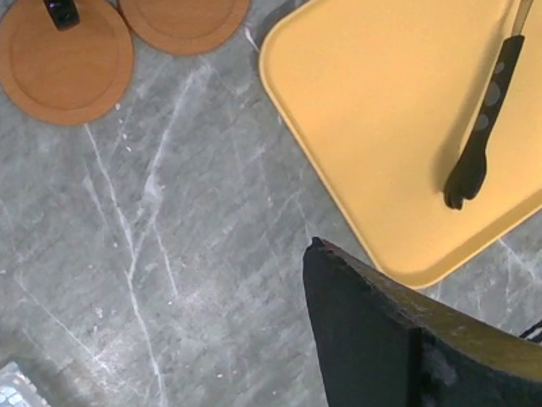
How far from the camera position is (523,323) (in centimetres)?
50.2

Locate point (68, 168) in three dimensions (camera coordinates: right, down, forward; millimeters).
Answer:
(-137, -24, 377)

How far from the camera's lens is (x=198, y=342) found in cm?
42.6

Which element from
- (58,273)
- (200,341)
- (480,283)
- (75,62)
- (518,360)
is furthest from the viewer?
(480,283)

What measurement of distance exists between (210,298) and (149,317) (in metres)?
0.046

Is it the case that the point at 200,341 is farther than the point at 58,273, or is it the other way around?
the point at 200,341

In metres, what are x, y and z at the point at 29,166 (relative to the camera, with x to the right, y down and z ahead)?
(-0.162, -0.024, 0.369)

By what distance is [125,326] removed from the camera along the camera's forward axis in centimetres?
40.8

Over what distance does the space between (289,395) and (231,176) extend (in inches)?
6.85

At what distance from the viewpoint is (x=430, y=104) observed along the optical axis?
442mm

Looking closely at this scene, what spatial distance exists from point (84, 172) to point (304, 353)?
21.2 centimetres

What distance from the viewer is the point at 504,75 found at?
434 millimetres

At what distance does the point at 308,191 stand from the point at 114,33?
0.175 meters

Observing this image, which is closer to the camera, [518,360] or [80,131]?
[518,360]

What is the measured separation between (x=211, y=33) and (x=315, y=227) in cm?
15.7

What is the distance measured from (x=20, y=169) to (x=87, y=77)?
0.076 metres

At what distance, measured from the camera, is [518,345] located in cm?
9.0

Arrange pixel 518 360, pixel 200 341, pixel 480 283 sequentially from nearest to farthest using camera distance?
pixel 518 360
pixel 200 341
pixel 480 283

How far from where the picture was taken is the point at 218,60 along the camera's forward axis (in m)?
0.394

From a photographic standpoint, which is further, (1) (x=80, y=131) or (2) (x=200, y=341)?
(2) (x=200, y=341)

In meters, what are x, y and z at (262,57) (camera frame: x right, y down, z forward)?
(-0.007, -0.098, 0.393)

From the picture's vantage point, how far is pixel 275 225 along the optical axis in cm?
42.7

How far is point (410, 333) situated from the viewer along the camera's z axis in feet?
0.300
